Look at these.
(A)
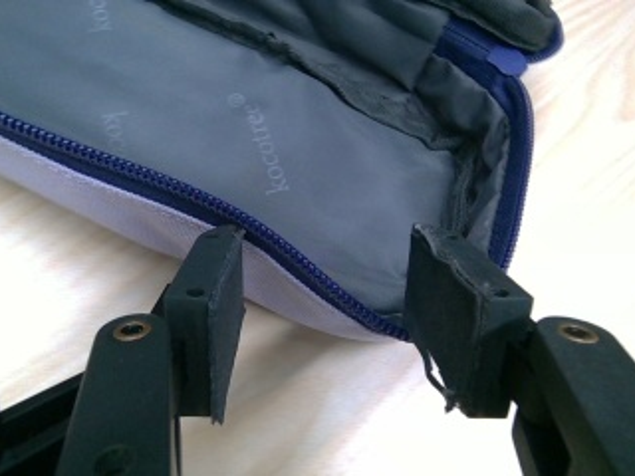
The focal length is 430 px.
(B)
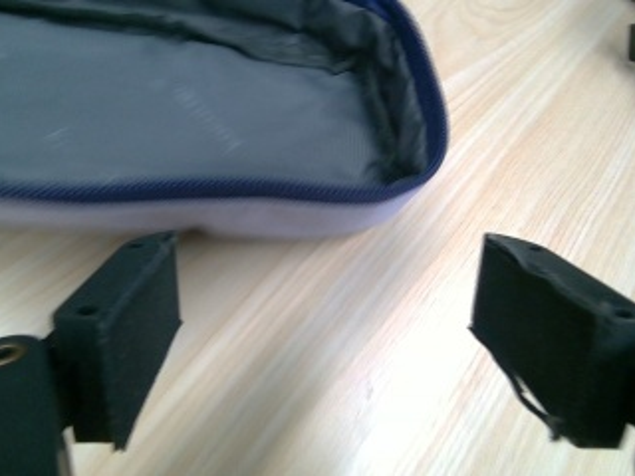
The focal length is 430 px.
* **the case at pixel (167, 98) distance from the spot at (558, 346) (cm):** 16.1
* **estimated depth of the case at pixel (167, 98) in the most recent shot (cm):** 17.3
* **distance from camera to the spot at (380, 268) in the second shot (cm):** 17.2
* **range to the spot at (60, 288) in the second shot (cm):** 13.3
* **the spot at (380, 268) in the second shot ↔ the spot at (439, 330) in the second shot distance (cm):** 3.2
